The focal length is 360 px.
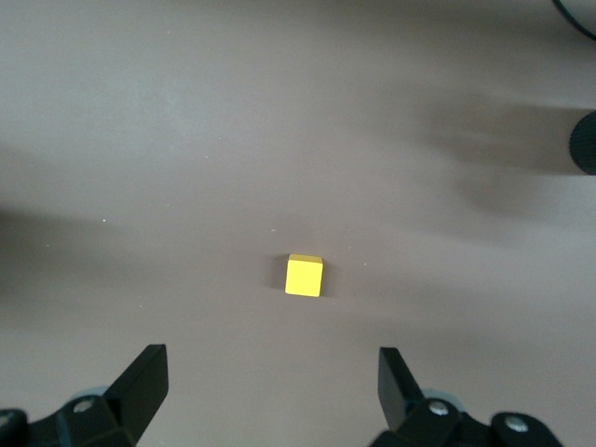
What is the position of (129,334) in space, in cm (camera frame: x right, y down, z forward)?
(-27.8, 17.9, 58.3)

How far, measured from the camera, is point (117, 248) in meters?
0.567

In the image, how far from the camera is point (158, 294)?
573mm

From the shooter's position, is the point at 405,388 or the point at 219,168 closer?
the point at 405,388

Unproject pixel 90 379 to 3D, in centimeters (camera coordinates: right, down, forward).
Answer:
(-34.9, 25.8, 59.4)

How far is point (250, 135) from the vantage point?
1.772 ft

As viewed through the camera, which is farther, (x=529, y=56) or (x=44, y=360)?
(x=44, y=360)

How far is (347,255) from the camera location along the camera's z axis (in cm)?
55.6

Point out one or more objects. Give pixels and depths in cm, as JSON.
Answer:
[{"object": "block", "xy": [304, 277], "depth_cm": 51.2}]

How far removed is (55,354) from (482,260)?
705 millimetres

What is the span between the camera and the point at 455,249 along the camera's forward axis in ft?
1.801

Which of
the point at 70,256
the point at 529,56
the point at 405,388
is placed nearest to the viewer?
the point at 405,388

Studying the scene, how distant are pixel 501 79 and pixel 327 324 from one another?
1.471 ft

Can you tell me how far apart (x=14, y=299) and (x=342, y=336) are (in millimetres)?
536

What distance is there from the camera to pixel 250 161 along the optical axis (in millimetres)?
545

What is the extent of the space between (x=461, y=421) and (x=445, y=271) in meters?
0.487

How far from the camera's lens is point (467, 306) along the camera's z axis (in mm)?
559

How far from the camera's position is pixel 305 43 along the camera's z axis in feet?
1.714
